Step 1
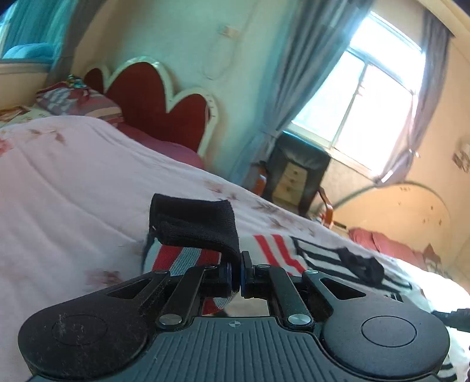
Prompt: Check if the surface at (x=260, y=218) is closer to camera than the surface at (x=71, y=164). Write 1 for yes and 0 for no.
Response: 0

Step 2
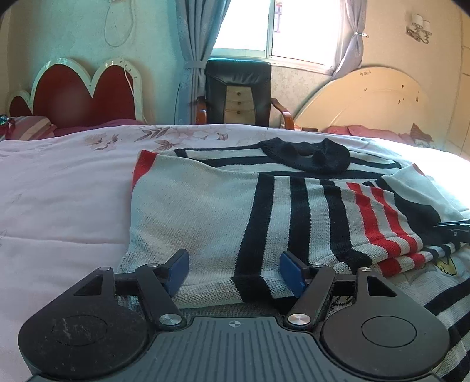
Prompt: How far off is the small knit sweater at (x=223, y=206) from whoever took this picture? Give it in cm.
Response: 21

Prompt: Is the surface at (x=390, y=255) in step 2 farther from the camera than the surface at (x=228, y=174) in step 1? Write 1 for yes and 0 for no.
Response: 0

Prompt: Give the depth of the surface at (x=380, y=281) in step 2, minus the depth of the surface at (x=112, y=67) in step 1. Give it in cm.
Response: -135

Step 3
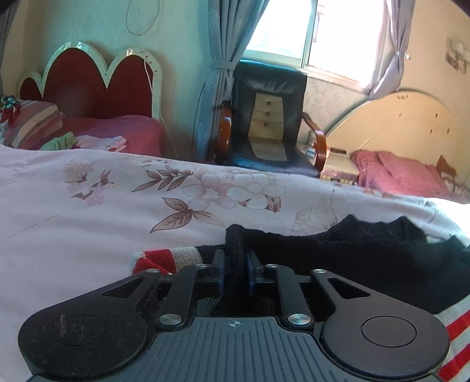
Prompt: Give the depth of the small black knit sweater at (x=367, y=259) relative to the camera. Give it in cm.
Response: 15

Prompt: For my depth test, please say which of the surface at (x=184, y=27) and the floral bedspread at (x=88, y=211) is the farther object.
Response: surface at (x=184, y=27)

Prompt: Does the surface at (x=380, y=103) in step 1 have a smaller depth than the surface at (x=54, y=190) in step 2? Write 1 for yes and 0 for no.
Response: 0

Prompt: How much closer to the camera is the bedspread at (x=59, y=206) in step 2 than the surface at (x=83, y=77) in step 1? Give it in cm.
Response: 118

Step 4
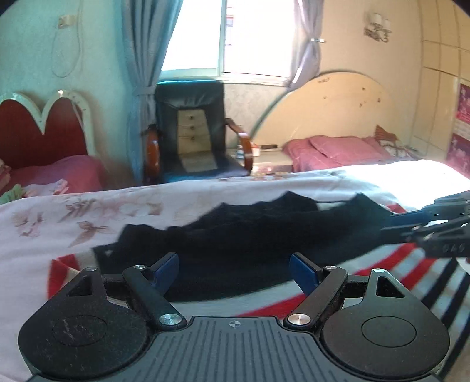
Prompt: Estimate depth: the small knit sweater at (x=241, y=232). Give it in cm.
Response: 24

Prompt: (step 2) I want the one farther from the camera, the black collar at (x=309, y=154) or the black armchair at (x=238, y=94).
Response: black armchair

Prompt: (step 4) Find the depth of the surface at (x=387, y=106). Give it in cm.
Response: 169

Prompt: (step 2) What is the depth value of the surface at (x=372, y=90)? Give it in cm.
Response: 138

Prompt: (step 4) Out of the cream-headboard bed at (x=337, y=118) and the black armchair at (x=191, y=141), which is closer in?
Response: black armchair

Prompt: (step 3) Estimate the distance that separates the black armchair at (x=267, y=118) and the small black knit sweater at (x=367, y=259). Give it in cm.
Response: 121

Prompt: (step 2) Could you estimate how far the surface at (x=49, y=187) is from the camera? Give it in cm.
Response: 22

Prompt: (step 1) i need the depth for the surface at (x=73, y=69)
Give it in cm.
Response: 127

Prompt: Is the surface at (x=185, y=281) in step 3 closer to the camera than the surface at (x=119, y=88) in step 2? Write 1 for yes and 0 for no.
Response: 1

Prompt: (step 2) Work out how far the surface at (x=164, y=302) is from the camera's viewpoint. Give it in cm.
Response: 7

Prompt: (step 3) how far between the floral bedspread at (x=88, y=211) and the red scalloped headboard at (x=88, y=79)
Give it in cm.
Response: 148

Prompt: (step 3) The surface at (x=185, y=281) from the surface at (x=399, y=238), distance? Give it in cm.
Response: 24

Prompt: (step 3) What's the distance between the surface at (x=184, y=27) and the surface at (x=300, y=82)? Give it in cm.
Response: 79

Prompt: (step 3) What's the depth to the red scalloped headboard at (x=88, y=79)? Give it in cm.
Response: 106

